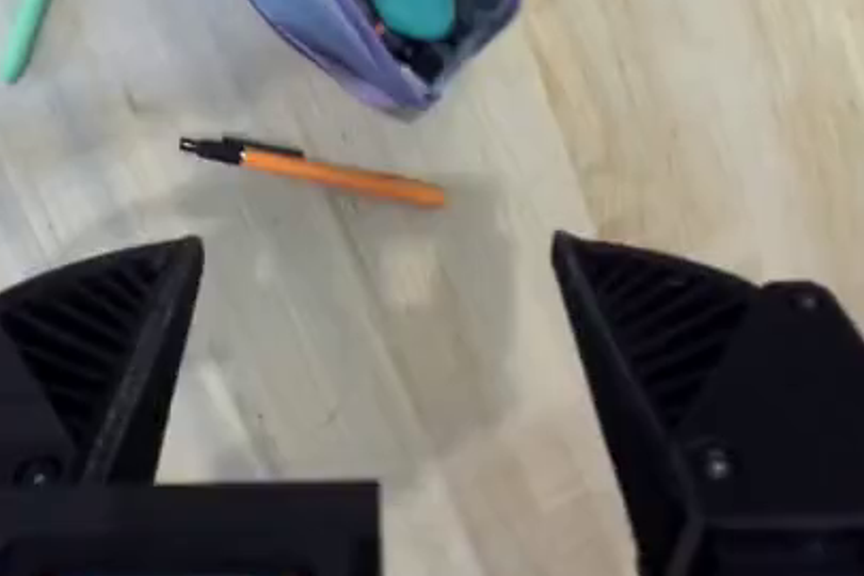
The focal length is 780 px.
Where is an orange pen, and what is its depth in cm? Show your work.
Location: (314, 171)
Opposite edges: (184, 138), (444, 199)
Size in pixels = sqrt((444 - 184)^2 + (199 - 138)^2) = 267 px
Actual size: about 14.1 cm
Distance = focal length * actual size / size in pixels = 780 * 14.1 / 267 = 41.2 cm
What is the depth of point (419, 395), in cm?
44.1
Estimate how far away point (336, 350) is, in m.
0.432
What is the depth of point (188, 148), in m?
0.404
